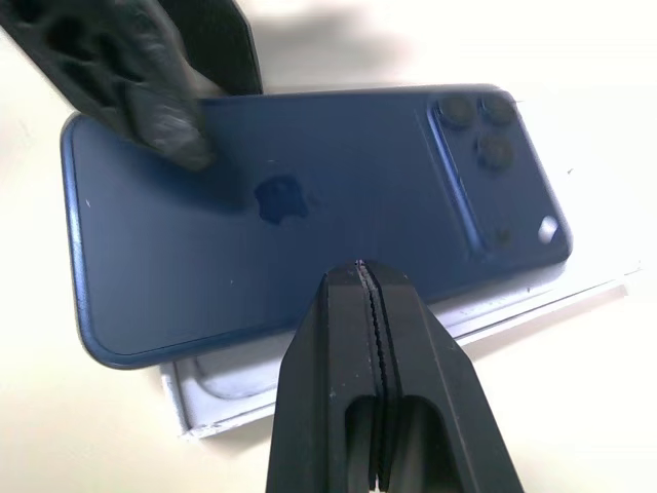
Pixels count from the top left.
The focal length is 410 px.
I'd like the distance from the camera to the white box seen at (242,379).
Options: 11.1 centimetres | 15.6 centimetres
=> 11.1 centimetres
